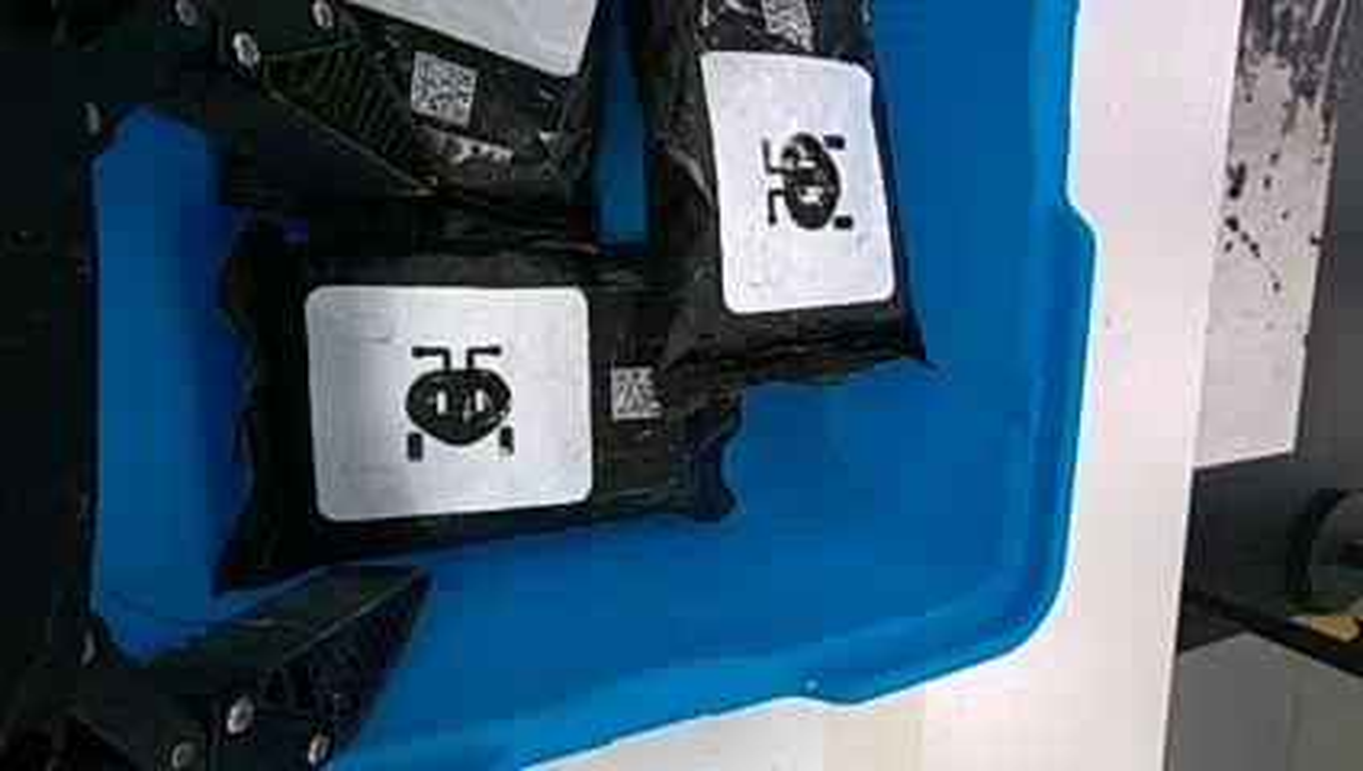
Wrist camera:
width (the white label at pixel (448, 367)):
0.065 metres.
